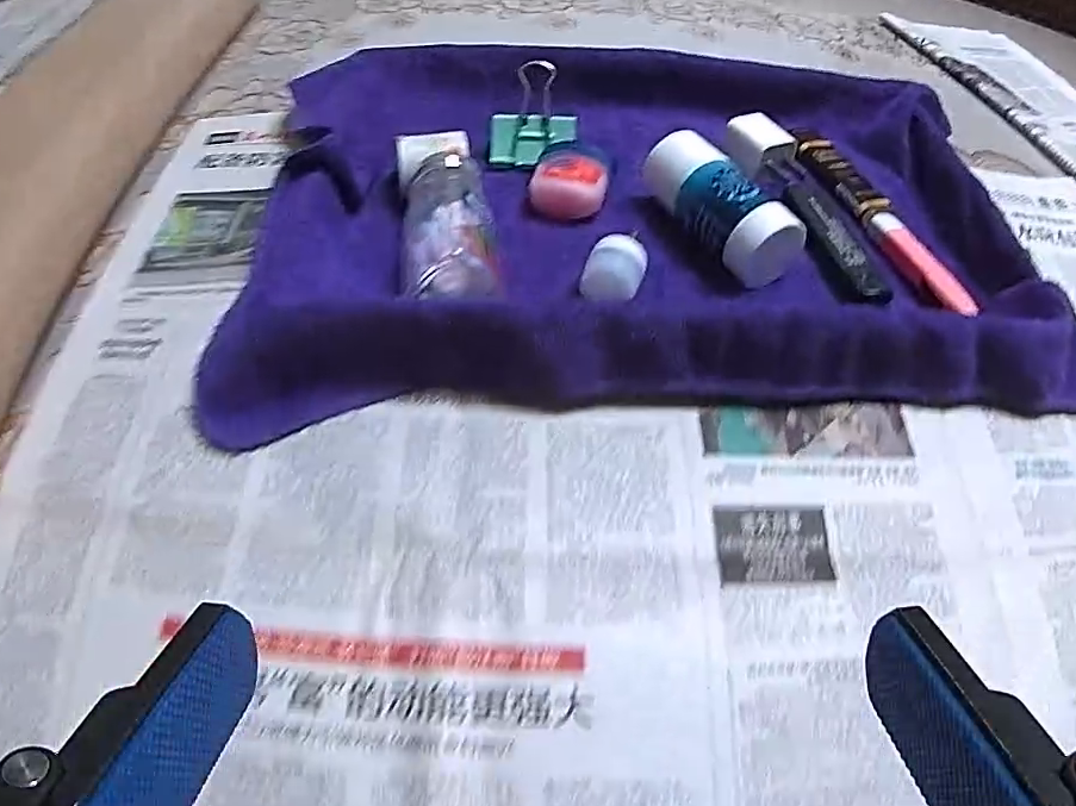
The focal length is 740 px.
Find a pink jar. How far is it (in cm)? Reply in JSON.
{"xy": [571, 185], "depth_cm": 31.5}
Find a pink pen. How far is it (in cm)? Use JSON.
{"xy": [914, 262], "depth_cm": 31.3}
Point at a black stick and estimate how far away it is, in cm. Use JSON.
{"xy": [839, 244], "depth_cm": 31.6}
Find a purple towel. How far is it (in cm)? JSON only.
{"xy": [646, 351], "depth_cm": 25.5}
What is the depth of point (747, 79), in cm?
38.4
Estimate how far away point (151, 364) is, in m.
0.267
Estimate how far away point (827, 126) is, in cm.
39.4
